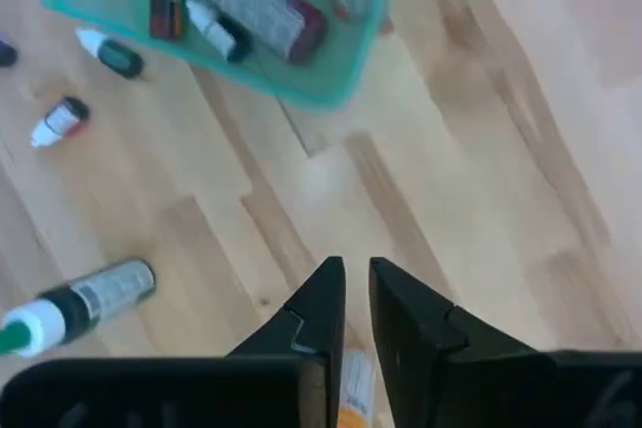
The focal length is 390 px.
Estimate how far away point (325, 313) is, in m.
0.07
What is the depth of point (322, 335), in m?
0.07
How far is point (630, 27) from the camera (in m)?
0.22
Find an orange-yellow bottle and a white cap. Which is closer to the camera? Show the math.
Orange-yellow bottle: pixel (358, 372), depth ≈ 26.1 cm
White cap: pixel (38, 314), depth ≈ 20.6 cm
Compare the depths: 20.6 < 26.1
Answer: white cap
